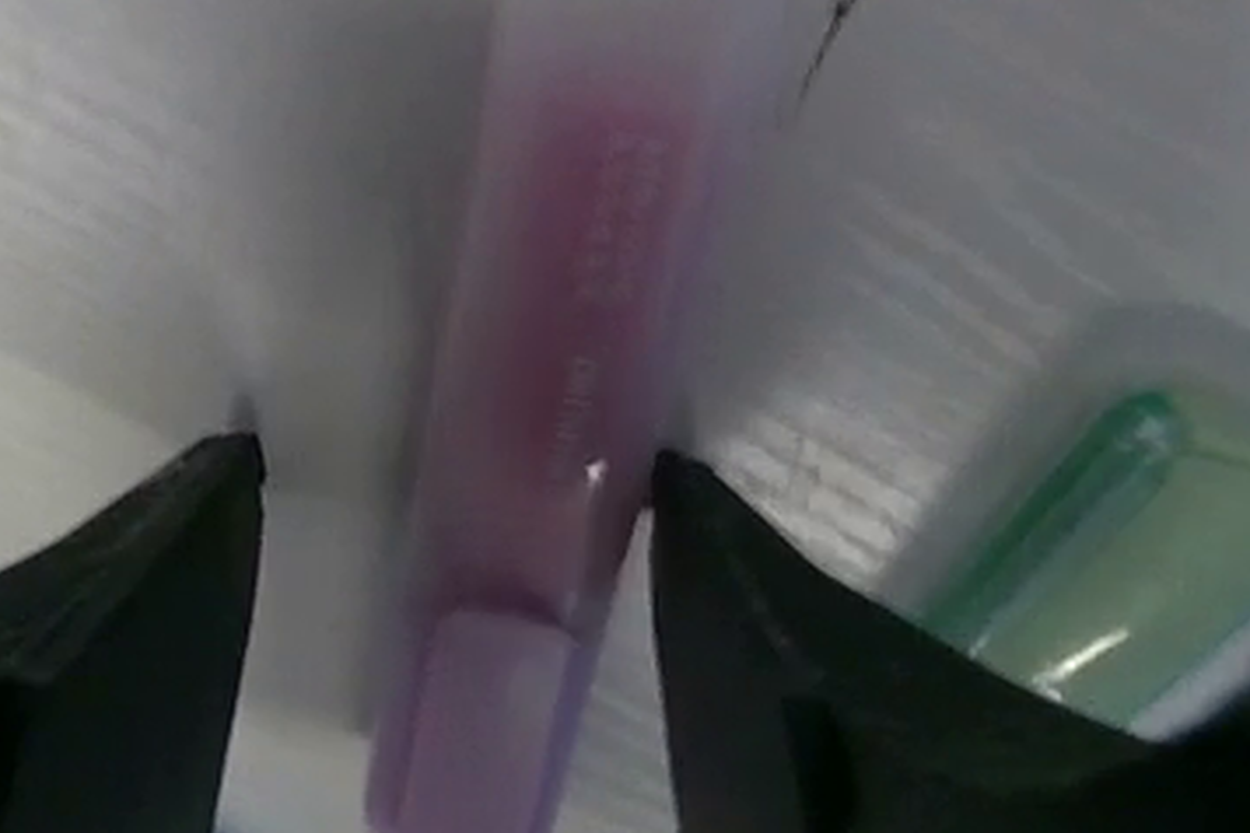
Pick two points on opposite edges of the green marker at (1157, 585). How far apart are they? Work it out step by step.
True span ≈ 2.6 cm
Opposite edges: (1045, 478), (1219, 645)
Span in pixels = √((1219 - 1045)² + (645 - 478)²) = 241 px
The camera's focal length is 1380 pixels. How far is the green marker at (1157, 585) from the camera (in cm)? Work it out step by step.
Distance from the camera = focal length · true span / span in pixels = 1380 · 2.6 / 241 = 14.9 cm
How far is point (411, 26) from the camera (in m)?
0.129
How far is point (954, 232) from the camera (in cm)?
13.6
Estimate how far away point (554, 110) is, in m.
0.125
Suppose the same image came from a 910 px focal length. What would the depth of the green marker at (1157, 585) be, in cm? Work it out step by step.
Distance from the camera = focal length · true span / span in pixels = 910 · 2.6 / 241 = 9.8 cm
